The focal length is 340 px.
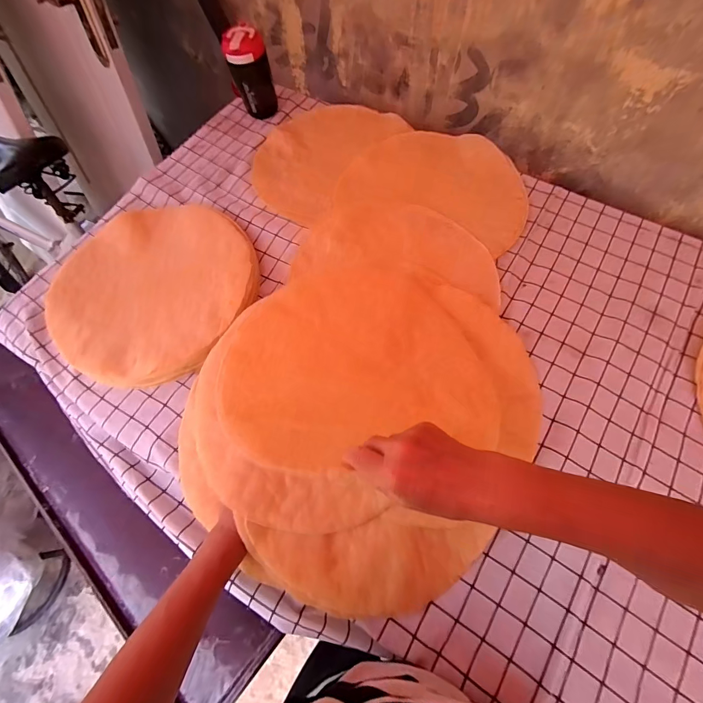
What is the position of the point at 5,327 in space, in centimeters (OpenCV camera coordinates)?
(-64.3, -4.4, 63.6)

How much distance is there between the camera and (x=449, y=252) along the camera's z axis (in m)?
0.612

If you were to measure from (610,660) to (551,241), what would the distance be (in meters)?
0.601

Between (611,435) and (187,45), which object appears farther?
(187,45)

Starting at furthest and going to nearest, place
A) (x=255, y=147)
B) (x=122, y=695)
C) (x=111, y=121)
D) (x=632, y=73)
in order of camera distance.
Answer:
(x=111, y=121)
(x=255, y=147)
(x=632, y=73)
(x=122, y=695)

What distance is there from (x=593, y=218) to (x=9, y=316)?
1.097 meters

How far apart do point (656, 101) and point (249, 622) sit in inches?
40.45

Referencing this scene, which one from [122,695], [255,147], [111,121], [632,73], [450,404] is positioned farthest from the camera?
[111,121]

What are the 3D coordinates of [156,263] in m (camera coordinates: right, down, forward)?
(-0.364, -0.163, 0.638)

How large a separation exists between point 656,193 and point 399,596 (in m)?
0.863

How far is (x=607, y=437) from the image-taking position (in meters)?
0.486

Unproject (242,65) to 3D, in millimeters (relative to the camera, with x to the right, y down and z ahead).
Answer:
(-221, -582, 697)

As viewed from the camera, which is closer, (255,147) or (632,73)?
(632,73)

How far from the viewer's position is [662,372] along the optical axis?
1.716 ft

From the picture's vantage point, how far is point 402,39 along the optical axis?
72.9 cm

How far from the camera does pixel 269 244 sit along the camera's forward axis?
66.2 cm

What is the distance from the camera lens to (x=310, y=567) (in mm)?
416

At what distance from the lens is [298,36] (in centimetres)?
86.6

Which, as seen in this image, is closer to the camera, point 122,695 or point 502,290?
point 122,695

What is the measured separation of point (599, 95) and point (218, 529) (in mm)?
928

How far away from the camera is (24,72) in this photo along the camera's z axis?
116.3 centimetres

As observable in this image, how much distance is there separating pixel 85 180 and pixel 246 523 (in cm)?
179.2

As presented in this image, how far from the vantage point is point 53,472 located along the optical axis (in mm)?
567
